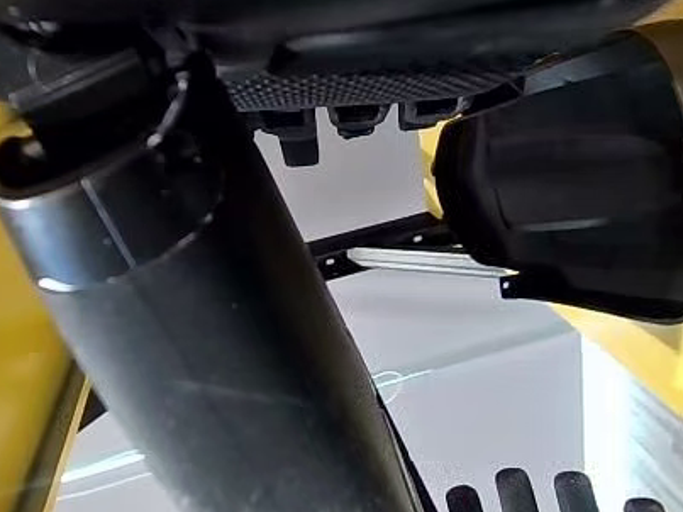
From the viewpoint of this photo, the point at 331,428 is 75 millimetres away.
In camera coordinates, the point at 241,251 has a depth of 62 millimetres.
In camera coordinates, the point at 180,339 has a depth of 62 millimetres.
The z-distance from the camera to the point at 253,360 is 67 millimetres.
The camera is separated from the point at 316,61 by 64 millimetres.
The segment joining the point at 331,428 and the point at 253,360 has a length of 17 millimetres.
